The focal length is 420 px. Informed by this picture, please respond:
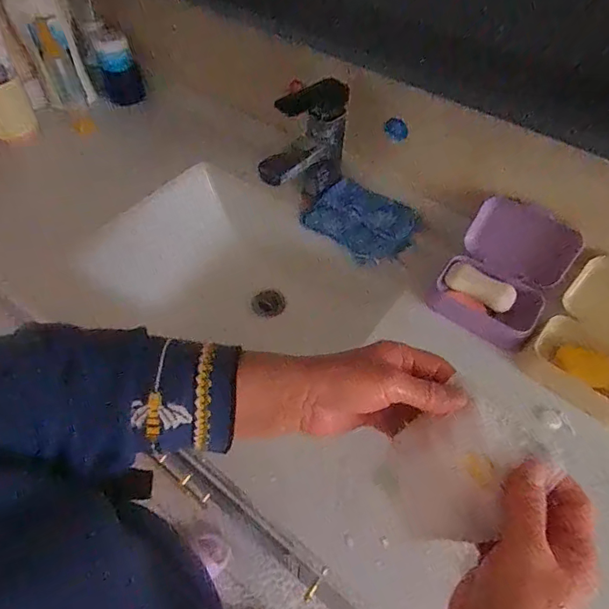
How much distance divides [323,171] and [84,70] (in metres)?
0.455

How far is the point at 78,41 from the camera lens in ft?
2.206

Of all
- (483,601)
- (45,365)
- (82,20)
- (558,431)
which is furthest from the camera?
(82,20)

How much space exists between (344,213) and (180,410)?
1.492ft

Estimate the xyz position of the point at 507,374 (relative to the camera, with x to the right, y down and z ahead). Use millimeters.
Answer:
(250, 86, 524)

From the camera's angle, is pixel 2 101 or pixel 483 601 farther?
pixel 2 101

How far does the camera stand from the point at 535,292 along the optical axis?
0.568 meters

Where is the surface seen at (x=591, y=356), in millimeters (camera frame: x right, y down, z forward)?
(344, 63, 508)

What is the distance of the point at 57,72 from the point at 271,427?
74.7 centimetres

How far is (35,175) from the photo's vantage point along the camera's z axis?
33.28 inches

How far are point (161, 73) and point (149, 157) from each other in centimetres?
20.7

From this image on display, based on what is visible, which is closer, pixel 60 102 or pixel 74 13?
pixel 74 13

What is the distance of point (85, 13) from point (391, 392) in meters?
0.704

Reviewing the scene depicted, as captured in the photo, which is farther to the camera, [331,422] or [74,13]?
[74,13]

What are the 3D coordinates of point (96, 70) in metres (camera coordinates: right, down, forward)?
(-0.361, -0.405, 0.734)

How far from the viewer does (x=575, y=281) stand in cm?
55.1

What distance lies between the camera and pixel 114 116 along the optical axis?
82.2 centimetres

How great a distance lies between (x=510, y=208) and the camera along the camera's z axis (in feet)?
1.864

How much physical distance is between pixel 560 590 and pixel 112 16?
0.834m

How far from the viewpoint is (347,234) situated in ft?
2.162

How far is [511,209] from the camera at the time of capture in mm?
568

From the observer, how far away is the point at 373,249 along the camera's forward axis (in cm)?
65.6

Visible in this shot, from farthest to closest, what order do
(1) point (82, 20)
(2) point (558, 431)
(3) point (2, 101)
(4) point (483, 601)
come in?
1. (3) point (2, 101)
2. (1) point (82, 20)
3. (2) point (558, 431)
4. (4) point (483, 601)
